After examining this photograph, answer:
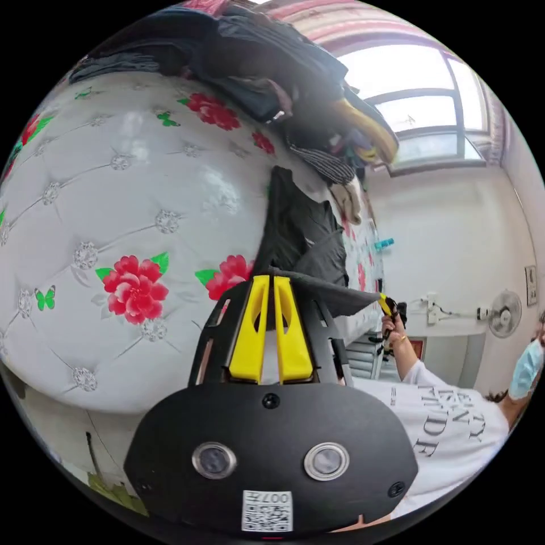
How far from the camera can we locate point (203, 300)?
30.8cm

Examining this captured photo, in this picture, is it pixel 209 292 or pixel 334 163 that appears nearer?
pixel 209 292

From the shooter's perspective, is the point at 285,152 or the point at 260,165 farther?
the point at 285,152

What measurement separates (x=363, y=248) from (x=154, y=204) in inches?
70.50

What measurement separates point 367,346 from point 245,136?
10.259 feet

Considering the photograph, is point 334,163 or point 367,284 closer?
point 334,163

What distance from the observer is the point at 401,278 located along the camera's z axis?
2270mm

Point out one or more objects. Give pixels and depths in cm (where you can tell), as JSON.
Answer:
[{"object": "fan", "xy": [504, 312]}, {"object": "window", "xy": [420, 108]}, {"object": "white quilted bed", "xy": [113, 188]}, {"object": "gray long sleeve", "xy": [301, 243], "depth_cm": 56.2}, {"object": "person", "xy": [448, 409]}]

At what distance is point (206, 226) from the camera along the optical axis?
32.5 cm

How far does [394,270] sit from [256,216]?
2.900 meters

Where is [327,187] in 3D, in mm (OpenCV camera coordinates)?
(349, -596, 932)

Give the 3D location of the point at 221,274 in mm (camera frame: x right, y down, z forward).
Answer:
(-119, -6, 346)

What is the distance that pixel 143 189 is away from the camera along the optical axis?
0.726 feet

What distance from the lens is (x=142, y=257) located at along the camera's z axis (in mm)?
226

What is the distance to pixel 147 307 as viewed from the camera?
22.4cm

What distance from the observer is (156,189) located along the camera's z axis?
0.795ft

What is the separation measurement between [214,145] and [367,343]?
10.358 ft

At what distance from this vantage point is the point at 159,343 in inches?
8.89
